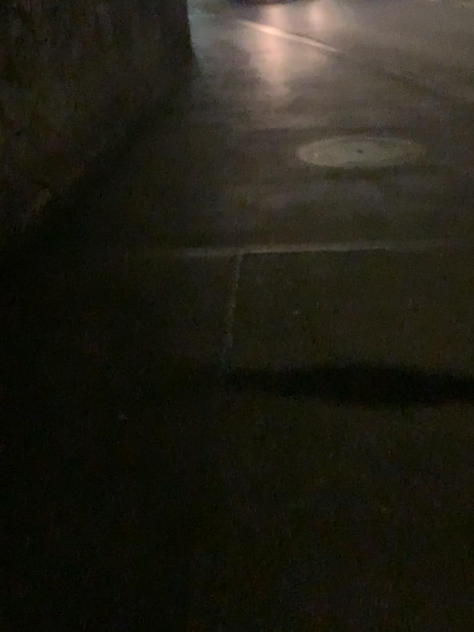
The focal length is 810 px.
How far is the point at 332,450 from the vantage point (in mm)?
2574

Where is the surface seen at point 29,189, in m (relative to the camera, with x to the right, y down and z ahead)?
(-1.22, -0.74, 4.78)

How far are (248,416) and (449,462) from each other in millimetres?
686

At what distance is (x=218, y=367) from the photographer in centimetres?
312

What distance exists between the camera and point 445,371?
2.98 m

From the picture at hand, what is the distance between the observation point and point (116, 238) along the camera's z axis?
4.51 metres

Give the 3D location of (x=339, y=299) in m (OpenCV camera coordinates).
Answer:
(0.46, -0.07, 3.61)

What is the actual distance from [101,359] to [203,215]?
70.2 inches

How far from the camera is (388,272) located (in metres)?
3.84

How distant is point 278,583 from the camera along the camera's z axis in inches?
81.4

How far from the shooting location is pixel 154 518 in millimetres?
2327

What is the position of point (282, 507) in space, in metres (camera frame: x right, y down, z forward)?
(0.13, 0.53, 2.33)

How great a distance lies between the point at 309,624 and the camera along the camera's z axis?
1940 millimetres

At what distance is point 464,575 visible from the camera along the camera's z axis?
80.7 inches
